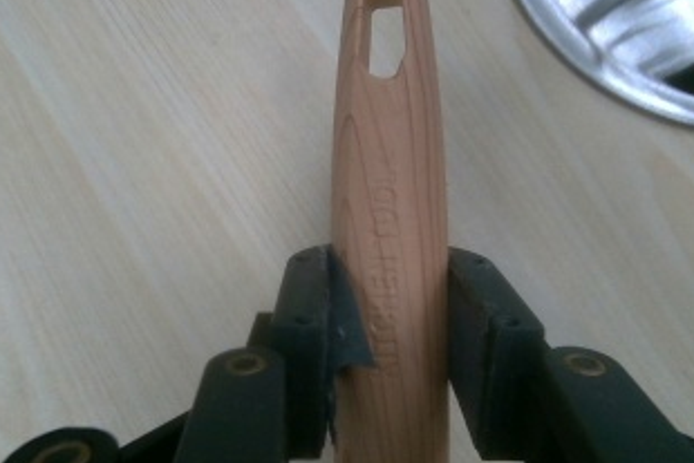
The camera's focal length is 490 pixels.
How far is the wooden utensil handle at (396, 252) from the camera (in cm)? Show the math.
True size ~ 2.0 cm
Edge pixels: (339, 253), (446, 252)
Apparent size = sqrt((446 - 339)**2 + (253 - 252)**2) = 107 px
Depth = focal length * true size / apparent size = 490 * 2.0 / 107 = 9.2 cm
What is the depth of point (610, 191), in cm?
14.5
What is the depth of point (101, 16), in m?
0.149
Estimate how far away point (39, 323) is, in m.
0.134
